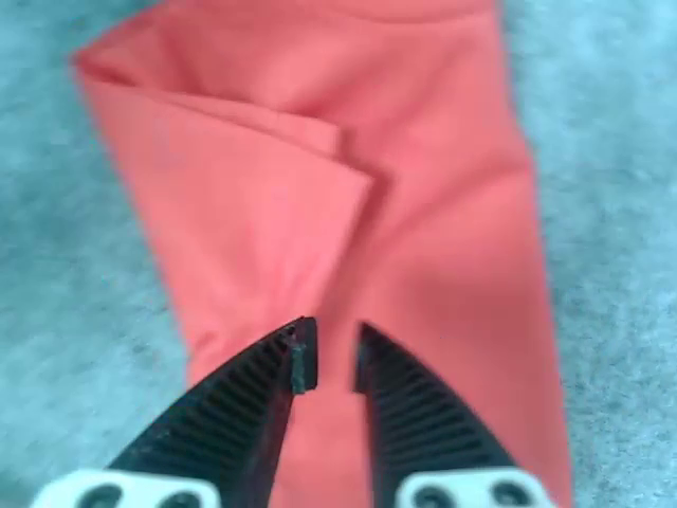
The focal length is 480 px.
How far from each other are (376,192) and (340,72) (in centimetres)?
4.4

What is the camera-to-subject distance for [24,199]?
17.3cm

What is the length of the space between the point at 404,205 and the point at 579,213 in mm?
69

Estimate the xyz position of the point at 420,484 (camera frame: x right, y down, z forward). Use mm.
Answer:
(11, 35, 73)

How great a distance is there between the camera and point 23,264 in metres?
0.183

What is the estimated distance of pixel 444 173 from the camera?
178 millimetres

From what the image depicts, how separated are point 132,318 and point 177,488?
0.449 ft

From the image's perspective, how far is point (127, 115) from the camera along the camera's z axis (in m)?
0.164

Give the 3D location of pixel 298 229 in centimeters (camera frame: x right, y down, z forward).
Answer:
(-1.9, -1.0, 18.2)

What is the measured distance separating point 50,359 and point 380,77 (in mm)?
174

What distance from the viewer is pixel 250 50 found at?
6.26 inches

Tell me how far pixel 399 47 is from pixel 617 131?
87 mm

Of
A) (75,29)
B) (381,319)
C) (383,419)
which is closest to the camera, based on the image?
(383,419)

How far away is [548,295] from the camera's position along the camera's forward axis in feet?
0.656

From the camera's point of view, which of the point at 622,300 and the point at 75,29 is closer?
the point at 75,29

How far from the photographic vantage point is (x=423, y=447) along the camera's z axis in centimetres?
8.6

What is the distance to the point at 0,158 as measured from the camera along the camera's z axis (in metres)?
0.167

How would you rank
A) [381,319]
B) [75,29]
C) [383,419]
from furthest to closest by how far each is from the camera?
[381,319]
[75,29]
[383,419]

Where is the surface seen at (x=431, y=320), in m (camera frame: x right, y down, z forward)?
(0.035, 0.028, 0.201)

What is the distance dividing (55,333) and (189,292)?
2.30 inches

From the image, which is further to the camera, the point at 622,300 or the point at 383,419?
the point at 622,300

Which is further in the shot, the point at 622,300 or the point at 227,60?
the point at 622,300

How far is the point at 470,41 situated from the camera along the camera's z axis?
0.161 meters
